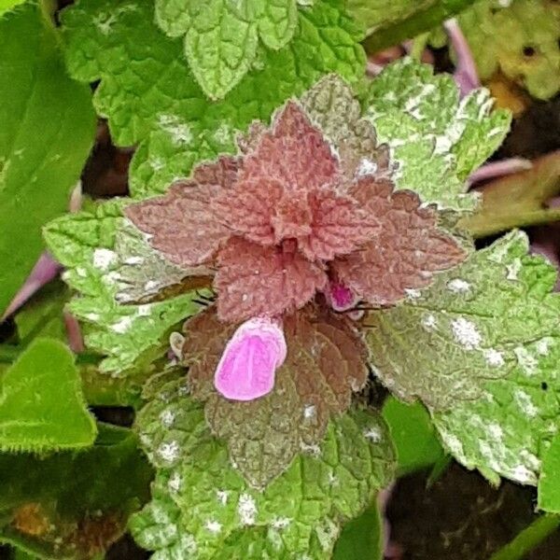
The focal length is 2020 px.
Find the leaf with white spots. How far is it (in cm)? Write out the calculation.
Pixel: (243, 506)
Edges: (155, 485), (390, 478)
Size in pixels = √((390 - 155)² + (485 - 478)²) = 235 px
Real size ≈ 1.7 cm
Depth = focal length × real size / size in pixels = 2020 × 1.7 / 235 = 14.6 cm
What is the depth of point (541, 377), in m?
0.15
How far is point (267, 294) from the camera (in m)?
0.12
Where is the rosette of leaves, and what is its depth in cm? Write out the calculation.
Pixel: (293, 259)
Edges: (251, 483), (332, 77)
Size in pixels = √((332 - 251)² + (483 - 77)²) = 414 px
Real size ≈ 2.6 cm
Depth = focal length × real size / size in pixels = 2020 × 2.6 / 414 = 12.7 cm
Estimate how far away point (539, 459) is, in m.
0.15
